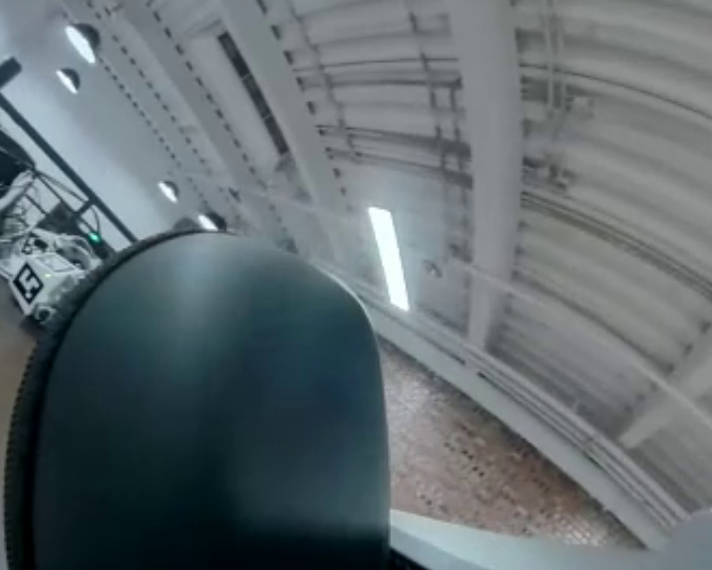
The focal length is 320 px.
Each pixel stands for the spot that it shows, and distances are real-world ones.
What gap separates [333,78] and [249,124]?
110.9 cm

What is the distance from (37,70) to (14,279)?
19.965ft

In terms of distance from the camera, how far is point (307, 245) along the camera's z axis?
4.677 meters

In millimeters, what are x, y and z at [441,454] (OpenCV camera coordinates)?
(891, 1552, 2961)

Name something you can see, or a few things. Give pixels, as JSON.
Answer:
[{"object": "case", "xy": [199, 510]}]

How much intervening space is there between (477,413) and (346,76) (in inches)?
124.48

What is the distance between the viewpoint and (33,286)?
12.27 inches

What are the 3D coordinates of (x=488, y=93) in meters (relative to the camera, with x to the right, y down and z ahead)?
(0.688, -0.919, 1.574)

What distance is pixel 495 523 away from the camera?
246.9cm

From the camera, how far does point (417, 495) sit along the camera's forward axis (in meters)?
2.726

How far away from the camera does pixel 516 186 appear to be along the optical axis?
2.080 metres

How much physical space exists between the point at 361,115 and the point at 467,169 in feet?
3.057

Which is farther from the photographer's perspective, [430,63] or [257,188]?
[257,188]

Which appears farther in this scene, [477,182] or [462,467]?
[462,467]

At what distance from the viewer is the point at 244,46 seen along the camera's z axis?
230.4 cm

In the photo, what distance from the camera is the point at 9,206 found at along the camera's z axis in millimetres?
287

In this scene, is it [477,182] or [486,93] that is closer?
[486,93]

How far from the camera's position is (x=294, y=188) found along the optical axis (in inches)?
153.78
